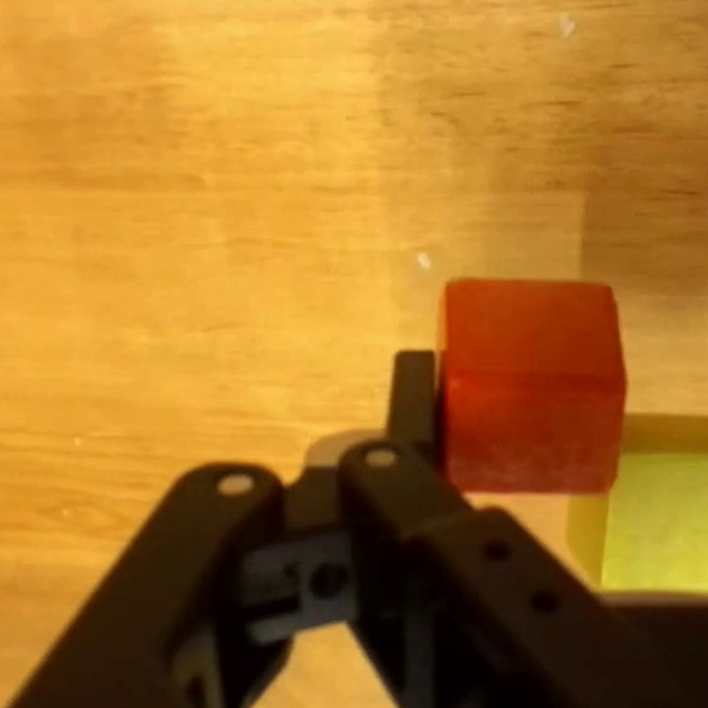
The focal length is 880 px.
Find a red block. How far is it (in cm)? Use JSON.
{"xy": [534, 378], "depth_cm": 14.3}
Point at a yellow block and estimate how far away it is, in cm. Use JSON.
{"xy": [689, 528], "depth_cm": 15.7}
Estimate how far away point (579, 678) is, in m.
0.07
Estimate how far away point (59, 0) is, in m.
0.22
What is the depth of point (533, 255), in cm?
23.6
